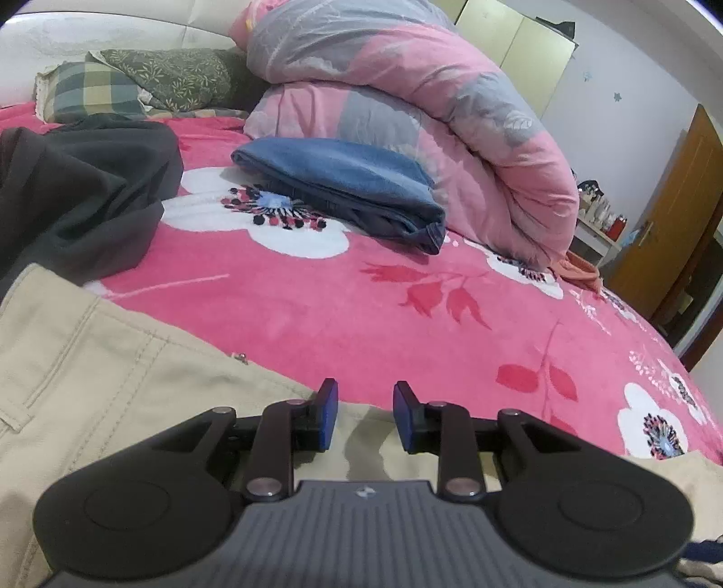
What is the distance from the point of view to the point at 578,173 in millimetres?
1933

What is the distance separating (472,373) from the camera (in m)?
0.261

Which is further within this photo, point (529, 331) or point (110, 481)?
point (529, 331)

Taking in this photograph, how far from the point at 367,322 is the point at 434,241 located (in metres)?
0.163

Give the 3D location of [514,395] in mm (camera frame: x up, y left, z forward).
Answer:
(-73, -125, 256)

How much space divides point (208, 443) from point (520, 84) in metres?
2.254

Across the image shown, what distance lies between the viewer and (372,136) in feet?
1.710

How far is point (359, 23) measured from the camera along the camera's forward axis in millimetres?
470

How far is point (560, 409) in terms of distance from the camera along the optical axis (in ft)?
0.874

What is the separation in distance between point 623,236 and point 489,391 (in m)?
2.309

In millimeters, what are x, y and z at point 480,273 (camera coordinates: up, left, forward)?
(48, -161, 449)

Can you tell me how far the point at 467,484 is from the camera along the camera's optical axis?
59mm

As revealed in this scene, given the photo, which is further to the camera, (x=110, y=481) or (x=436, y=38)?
(x=436, y=38)

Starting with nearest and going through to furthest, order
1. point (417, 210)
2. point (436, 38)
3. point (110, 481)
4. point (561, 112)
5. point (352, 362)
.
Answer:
point (110, 481) → point (352, 362) → point (417, 210) → point (436, 38) → point (561, 112)

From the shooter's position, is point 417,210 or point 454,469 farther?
point 417,210

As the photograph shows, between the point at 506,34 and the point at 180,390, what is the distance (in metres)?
2.326

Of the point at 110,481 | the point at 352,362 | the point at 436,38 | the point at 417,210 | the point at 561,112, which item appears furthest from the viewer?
the point at 561,112

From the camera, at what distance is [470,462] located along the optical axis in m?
0.067

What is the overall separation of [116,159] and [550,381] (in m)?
0.427

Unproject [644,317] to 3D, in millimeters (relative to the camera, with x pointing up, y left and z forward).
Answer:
(-78, -2274, 2029)

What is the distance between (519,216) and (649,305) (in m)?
2.424

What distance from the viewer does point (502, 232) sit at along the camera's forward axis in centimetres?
57.8

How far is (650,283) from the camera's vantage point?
183.7 cm
